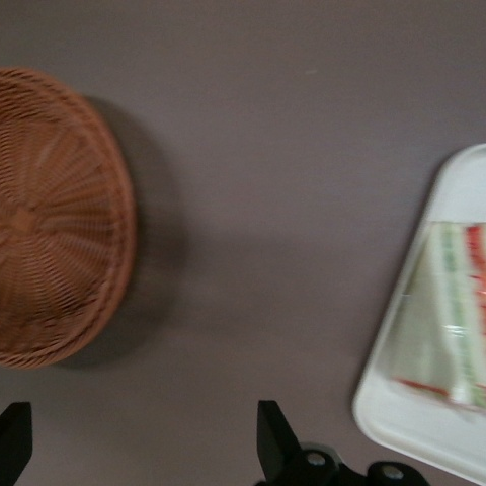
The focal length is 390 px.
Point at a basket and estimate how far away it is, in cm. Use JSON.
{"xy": [14, 205], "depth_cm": 42.4}
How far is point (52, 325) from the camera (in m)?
0.418
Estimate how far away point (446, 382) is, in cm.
27.3
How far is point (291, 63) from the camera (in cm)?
34.2
